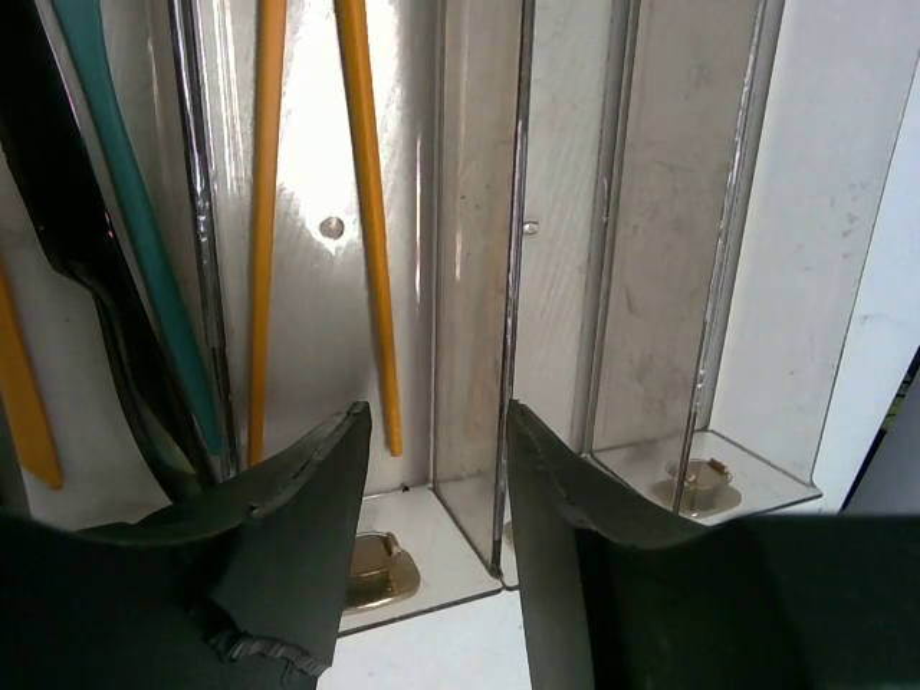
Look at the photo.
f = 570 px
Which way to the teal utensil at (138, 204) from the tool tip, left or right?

left

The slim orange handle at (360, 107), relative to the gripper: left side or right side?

left

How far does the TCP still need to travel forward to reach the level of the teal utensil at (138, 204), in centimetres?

5.5 cm

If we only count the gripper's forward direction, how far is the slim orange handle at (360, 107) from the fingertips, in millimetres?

95 mm

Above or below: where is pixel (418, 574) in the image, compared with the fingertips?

below

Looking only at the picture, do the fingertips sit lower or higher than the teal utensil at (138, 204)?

lower

